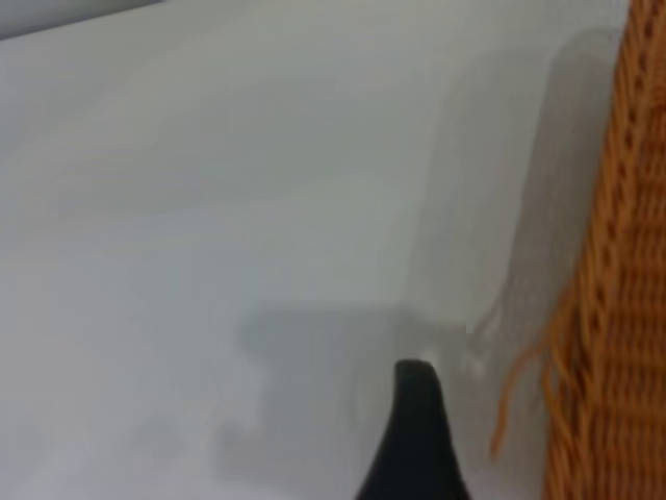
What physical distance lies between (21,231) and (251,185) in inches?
5.28

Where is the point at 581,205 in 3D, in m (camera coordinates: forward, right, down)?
(0.360, 0.135, -0.029)

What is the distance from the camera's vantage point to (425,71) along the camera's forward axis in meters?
0.384

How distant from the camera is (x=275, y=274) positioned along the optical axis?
0.358 metres

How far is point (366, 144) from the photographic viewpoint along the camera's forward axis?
374 mm

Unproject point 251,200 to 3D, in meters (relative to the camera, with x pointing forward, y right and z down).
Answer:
(0.369, -0.052, -0.033)

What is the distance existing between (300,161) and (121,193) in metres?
0.106

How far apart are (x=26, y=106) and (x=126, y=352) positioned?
0.542ft

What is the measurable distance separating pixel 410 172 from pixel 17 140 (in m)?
0.235

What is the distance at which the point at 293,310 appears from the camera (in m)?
0.353

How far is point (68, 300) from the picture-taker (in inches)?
14.15

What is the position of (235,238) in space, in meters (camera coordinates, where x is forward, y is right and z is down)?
(0.364, -0.060, -0.011)

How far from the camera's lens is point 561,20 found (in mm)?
388

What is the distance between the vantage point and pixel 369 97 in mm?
382

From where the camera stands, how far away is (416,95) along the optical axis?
1.248ft

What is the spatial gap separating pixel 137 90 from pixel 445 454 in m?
0.352

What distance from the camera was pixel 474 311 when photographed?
1.141 feet

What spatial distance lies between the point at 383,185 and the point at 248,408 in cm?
14.5
